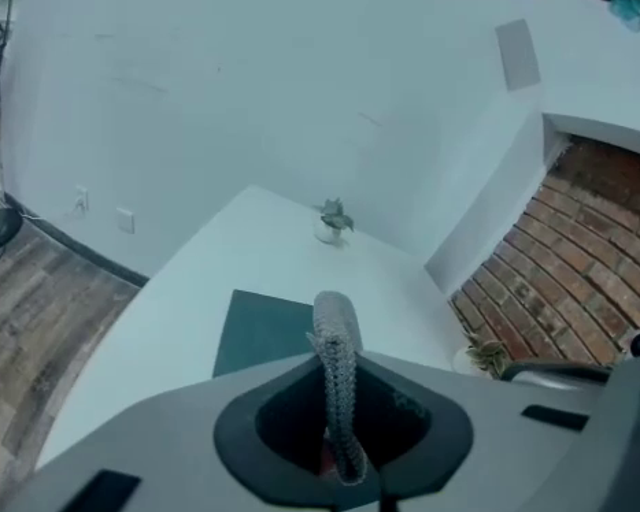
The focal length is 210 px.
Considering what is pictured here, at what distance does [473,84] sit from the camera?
1.487 ft

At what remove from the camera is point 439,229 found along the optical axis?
636 millimetres

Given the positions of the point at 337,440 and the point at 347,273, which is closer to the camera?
the point at 337,440

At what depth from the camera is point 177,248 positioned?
2.469 ft

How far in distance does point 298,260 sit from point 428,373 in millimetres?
298

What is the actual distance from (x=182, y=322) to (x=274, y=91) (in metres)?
0.619

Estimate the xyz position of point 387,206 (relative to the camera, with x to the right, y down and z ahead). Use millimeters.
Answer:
(228, -172, 674)

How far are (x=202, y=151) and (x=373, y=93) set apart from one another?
0.552m

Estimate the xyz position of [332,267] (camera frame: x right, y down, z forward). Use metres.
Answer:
(0.023, 0.022, 0.390)

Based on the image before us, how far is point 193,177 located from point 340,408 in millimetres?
759

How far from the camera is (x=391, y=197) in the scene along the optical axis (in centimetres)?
65.8

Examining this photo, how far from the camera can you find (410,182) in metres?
0.633

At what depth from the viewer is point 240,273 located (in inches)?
10.68

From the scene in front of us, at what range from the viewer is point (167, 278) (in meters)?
0.208

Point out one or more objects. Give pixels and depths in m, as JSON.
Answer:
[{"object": "cloth", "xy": [337, 351], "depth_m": 0.083}, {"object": "notebook", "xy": [258, 330], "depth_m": 0.198}]

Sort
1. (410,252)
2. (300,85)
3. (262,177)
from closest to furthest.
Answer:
(300,85)
(262,177)
(410,252)

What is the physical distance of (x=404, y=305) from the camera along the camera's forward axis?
393 millimetres
